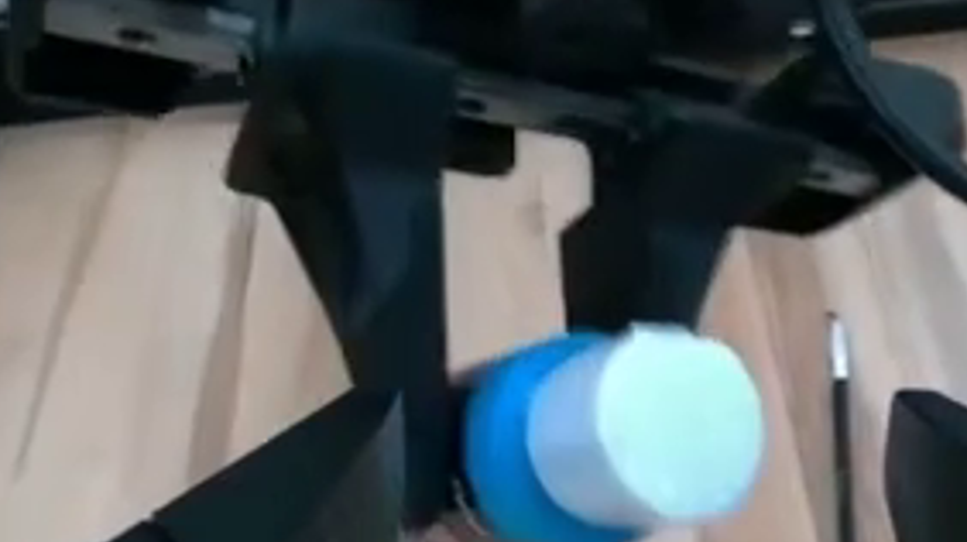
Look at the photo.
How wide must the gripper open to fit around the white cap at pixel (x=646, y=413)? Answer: It measures about 1.3 in.
